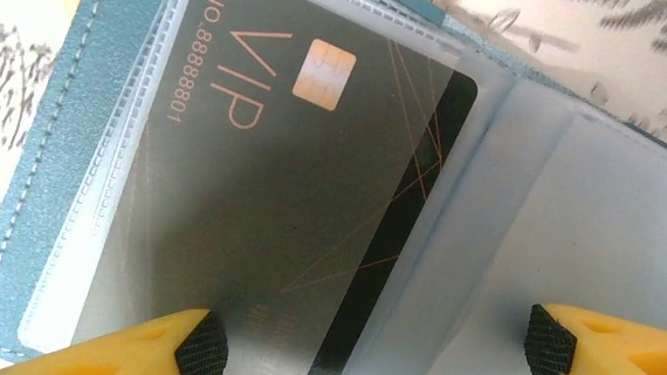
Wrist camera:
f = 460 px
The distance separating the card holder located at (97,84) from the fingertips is 0.070m.
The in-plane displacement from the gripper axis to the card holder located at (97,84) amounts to 0.050m to the left and 0.049m up.
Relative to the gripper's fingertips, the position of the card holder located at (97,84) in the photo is higher.
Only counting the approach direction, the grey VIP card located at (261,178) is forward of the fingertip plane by 0.005m.
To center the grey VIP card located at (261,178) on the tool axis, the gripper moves 0.021m to the left and 0.032m up.
